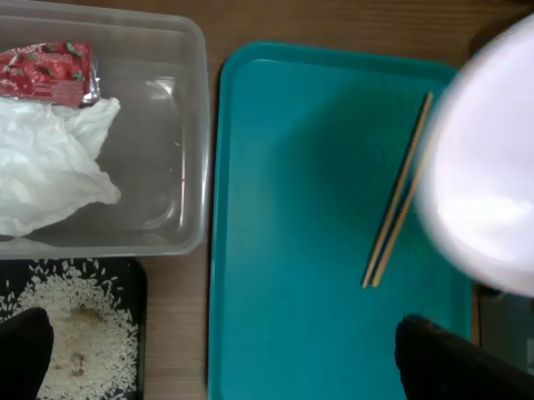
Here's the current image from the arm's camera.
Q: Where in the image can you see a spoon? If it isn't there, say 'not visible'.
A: not visible
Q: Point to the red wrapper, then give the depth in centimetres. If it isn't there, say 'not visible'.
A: (19,68), 31.4cm
